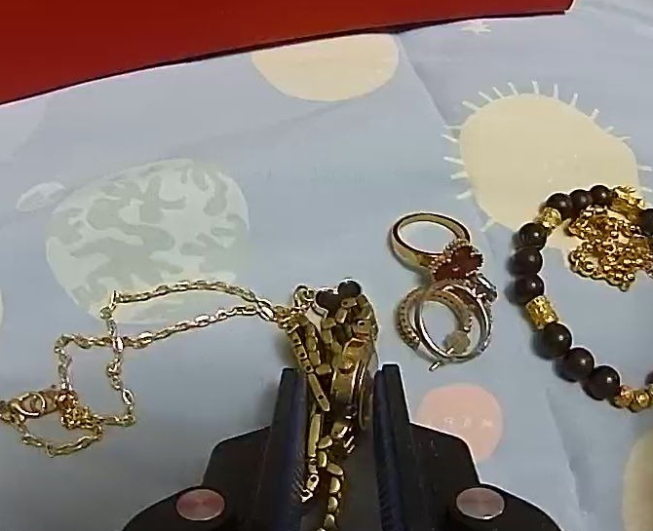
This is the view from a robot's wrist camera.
> Range to the spot at (x=80, y=455)?
118 mm
> quick q: the spot at (x=172, y=470) under 50 mm from the cam?
no
> Estimate the distance that separates the spot at (x=361, y=472) and the spot at (x=278, y=187).
78 mm
> Depth comparison between the spot at (x=89, y=418) and the spot at (x=278, y=187): which is farther?
the spot at (x=278, y=187)
> What's the z-distance of the spot at (x=361, y=472) from the camera?
121 mm
> Please identify which of the spot at (x=403, y=422) and the spot at (x=135, y=341) is nearest the camera.
the spot at (x=403, y=422)
